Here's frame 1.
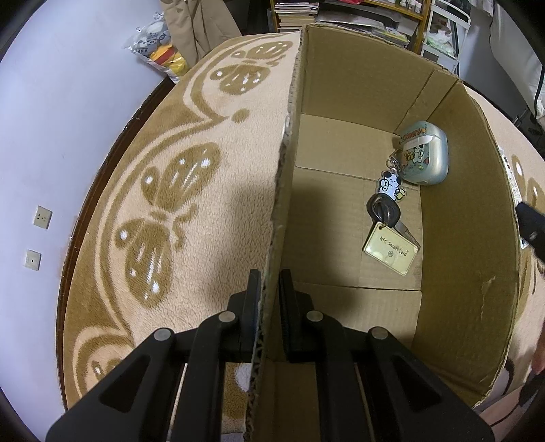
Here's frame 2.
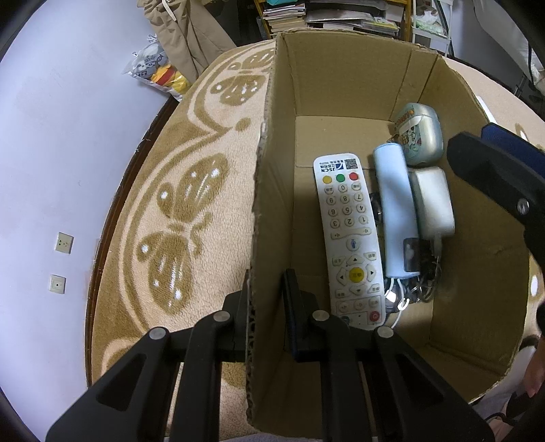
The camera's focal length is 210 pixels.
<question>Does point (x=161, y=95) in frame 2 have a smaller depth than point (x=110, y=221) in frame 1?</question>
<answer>no</answer>
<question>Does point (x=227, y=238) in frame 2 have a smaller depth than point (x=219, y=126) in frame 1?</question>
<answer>yes</answer>
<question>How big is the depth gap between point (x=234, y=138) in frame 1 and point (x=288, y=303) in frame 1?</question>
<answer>13.6 cm</answer>
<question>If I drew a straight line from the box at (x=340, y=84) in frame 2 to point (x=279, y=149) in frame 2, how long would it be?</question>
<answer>11.7 cm</answer>
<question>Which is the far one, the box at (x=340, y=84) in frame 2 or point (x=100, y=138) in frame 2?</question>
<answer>point (x=100, y=138) in frame 2</answer>
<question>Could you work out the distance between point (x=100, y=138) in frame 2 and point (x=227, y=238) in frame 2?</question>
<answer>96.2 cm</answer>
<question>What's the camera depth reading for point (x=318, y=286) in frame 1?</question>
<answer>15.6 cm</answer>
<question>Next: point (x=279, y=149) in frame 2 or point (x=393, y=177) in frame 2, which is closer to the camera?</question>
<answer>point (x=279, y=149) in frame 2</answer>
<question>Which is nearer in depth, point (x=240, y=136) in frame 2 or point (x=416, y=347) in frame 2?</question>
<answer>point (x=416, y=347) in frame 2</answer>
